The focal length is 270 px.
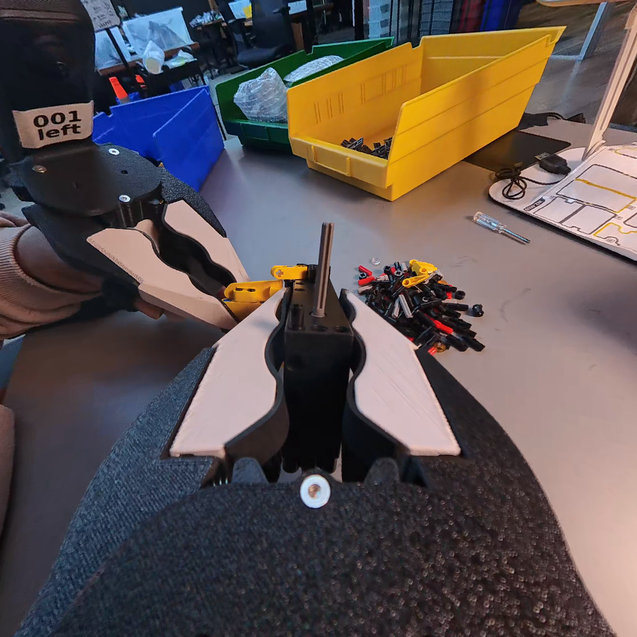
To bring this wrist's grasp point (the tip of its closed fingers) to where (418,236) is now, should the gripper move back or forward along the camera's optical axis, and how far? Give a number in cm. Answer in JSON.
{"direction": "forward", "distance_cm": 13.3}

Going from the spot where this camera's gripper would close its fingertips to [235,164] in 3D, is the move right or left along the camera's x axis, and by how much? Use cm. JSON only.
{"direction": "left", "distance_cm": 15.9}

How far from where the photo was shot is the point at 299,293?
0.127 m

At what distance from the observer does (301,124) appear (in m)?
0.401

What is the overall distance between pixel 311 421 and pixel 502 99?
1.497ft

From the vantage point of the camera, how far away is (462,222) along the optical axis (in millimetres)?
287

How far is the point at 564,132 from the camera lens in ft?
1.222

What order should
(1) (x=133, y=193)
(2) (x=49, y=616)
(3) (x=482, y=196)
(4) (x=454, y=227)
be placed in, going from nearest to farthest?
(2) (x=49, y=616) < (1) (x=133, y=193) < (4) (x=454, y=227) < (3) (x=482, y=196)

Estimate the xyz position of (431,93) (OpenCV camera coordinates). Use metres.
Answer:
(0.110, -0.219, 0.260)

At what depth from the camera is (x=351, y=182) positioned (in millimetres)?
372

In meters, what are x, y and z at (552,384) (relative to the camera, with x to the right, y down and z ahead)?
(0.149, 0.042, 0.171)

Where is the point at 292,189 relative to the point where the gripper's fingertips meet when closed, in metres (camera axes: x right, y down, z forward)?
(-0.040, -0.182, 0.253)

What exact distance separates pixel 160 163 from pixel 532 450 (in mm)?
485

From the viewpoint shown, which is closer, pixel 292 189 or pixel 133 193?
pixel 133 193

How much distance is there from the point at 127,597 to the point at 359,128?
1.853 ft

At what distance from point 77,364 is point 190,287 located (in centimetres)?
18.5

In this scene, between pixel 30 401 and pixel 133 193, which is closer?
pixel 133 193

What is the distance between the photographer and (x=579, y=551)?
0.123 m

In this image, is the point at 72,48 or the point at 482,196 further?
the point at 482,196

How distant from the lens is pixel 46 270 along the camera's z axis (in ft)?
0.688

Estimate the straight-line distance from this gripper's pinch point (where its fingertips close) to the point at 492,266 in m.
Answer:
0.183

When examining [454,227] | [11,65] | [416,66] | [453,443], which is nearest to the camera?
[453,443]

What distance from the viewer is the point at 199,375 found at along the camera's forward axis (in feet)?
0.270

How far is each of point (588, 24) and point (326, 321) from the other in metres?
5.557

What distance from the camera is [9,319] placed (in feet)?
0.802

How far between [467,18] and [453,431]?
5.583 metres

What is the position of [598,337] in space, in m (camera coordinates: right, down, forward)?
(0.192, 0.013, 0.184)
